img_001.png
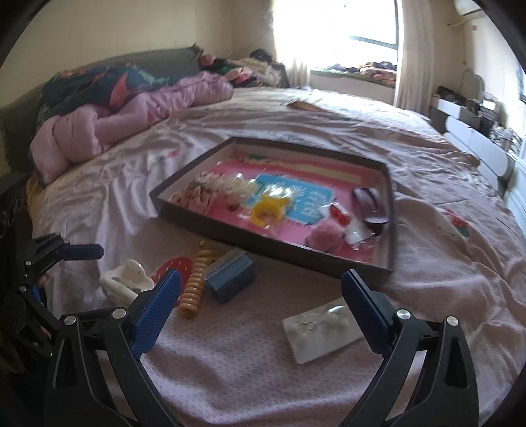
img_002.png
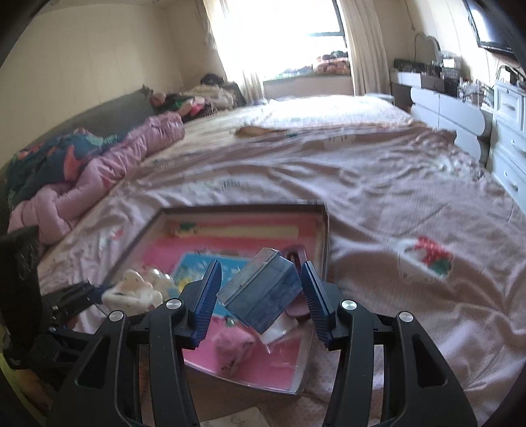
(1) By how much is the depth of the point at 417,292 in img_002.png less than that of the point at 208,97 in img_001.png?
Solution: 87.8 centimeters.
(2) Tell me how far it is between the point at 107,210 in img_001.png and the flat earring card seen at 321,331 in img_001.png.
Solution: 34.0 centimeters.
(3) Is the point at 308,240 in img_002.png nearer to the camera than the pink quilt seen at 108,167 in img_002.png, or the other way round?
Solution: The point at 308,240 in img_002.png.
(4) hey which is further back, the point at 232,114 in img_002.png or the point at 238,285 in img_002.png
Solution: The point at 232,114 in img_002.png.
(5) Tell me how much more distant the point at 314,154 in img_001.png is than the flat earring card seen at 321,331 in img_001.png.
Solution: 21.1 centimeters.
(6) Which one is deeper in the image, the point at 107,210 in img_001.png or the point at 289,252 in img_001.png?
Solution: The point at 107,210 in img_001.png.
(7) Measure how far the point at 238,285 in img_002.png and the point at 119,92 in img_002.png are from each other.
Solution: 253.9 centimeters.
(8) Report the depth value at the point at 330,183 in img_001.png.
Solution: 30.5 centimeters.
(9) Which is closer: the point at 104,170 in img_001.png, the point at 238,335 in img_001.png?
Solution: The point at 238,335 in img_001.png.
